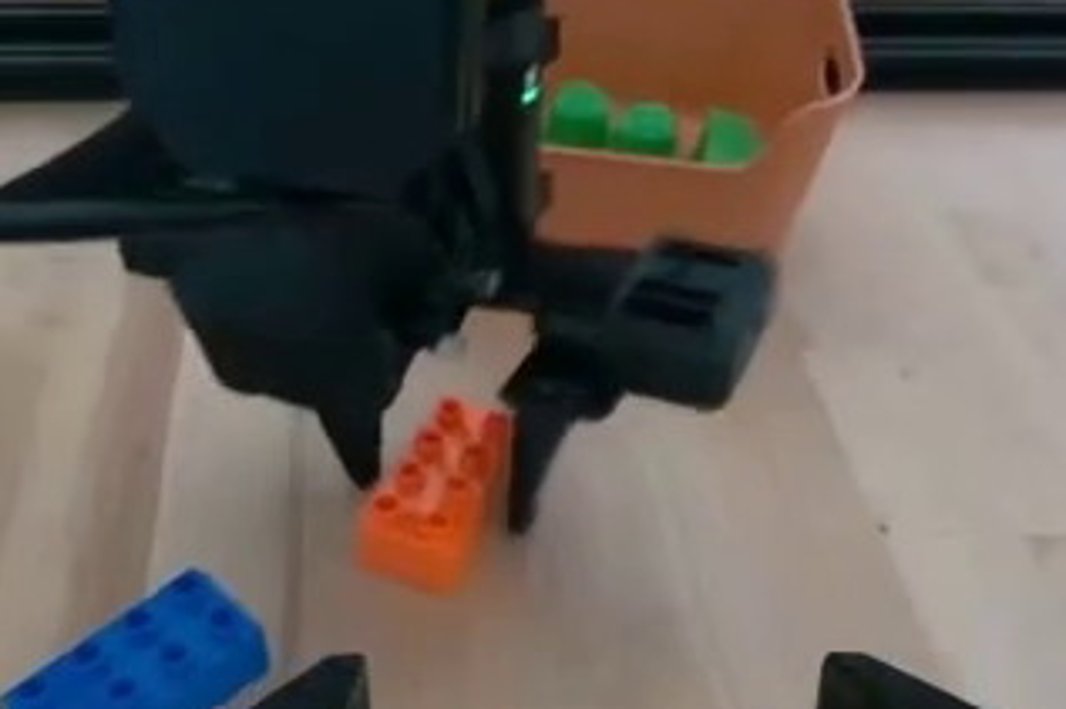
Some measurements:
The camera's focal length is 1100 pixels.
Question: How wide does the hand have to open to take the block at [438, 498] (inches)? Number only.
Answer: 1.4

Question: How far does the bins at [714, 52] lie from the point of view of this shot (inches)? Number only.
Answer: 20.1

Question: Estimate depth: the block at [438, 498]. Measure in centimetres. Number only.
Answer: 32.5

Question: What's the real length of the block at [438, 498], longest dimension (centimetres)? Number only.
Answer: 6.3

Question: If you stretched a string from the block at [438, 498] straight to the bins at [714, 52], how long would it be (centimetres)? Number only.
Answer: 30.5

